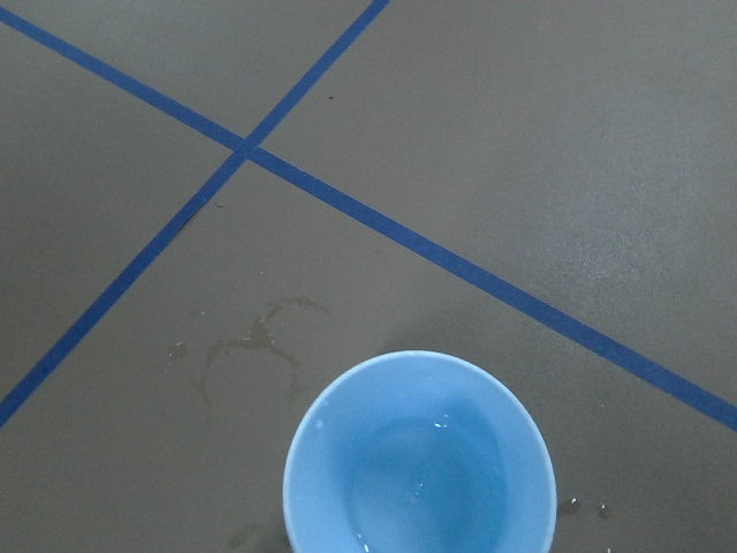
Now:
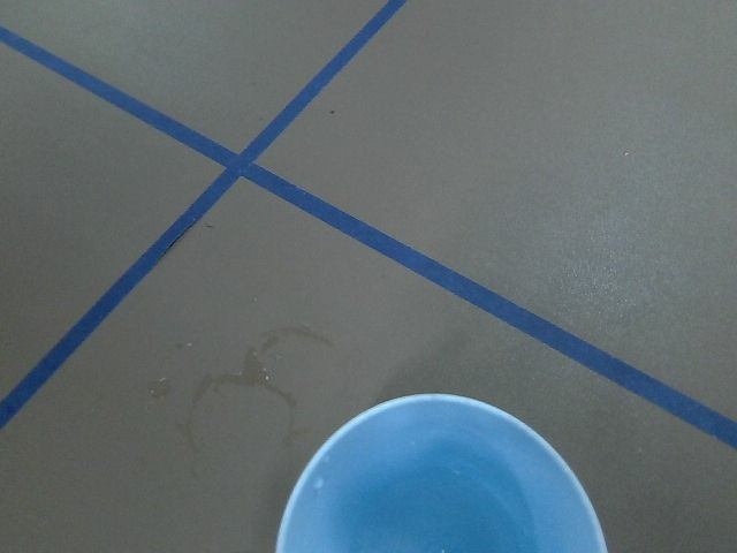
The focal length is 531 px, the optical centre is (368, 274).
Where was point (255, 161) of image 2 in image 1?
[259, 145]
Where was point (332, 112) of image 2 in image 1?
[331, 97]
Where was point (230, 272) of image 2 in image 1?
[238, 248]
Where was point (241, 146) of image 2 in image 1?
[246, 131]
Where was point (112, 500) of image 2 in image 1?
[138, 448]
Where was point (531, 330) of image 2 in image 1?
[510, 299]
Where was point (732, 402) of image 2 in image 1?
[688, 364]
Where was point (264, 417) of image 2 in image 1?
[270, 377]
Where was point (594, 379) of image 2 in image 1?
[565, 343]
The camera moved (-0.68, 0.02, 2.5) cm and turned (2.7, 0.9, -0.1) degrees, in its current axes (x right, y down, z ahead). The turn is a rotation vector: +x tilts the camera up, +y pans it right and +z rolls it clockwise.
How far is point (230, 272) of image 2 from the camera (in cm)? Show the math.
Same point in image 1: (238, 248)
Lens distortion: small
With the camera's turn undone = (238, 248) rotated by (-2.7, -0.9, 0.1) degrees = (229, 273)
Parallax in x = 229 - 230 = -1 px, too small to triangulate
Depth by eye ≈ 25.6 cm
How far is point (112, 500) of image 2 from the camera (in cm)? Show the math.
Same point in image 1: (138, 448)
Lens distortion: small
With the camera's turn undone = (138, 448) rotated by (-2.7, -0.9, 0.1) degrees = (124, 477)
Parallax in y = 477 - 500 = -23 px
Pixels from centre = 477 - 274 = 203 px
Depth = (focal length × move down - pixels from centre × move ahead) / parallax = (531 × 0.02 - 203 × 2.5) / (-23) = (10.62 - 507.5) / (-23) = -496.88 / (-23) = 21.6 cm
